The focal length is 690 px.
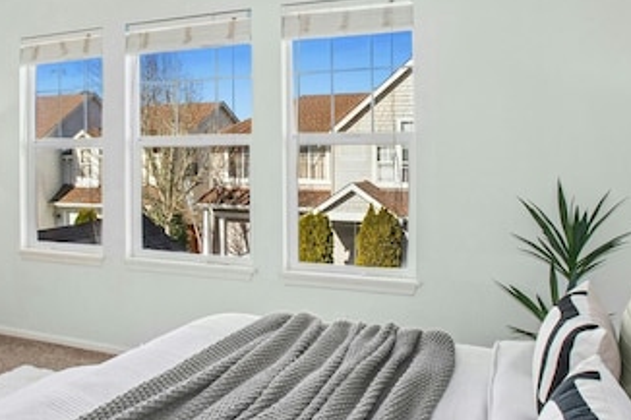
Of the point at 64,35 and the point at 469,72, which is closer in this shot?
the point at 469,72

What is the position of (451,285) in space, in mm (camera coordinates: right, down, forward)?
(688, 389, 3559)

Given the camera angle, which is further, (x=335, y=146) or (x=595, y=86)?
(x=335, y=146)

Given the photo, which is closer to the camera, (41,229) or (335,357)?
(335,357)

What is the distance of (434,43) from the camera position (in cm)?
356

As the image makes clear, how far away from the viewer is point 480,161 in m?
3.48

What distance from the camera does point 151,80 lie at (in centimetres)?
435

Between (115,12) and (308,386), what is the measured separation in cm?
333

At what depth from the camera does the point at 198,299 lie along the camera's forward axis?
412 cm

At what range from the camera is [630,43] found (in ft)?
10.6

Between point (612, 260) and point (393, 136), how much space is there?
4.01ft

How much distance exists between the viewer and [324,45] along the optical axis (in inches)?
153

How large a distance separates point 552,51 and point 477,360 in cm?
178

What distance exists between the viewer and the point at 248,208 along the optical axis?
4.08m

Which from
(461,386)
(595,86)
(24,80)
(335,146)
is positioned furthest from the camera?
(24,80)

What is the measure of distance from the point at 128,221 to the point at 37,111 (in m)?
1.12

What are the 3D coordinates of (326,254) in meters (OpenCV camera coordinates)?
(0.05, 0.26, 3.92)

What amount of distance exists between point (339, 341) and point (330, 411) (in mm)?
671

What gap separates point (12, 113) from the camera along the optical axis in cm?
462

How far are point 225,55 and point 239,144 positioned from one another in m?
0.55

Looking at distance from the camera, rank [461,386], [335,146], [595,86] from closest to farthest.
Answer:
1. [461,386]
2. [595,86]
3. [335,146]

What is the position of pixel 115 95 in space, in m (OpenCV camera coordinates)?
(-1.29, -0.73, 4.33)

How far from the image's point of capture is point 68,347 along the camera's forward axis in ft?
14.5
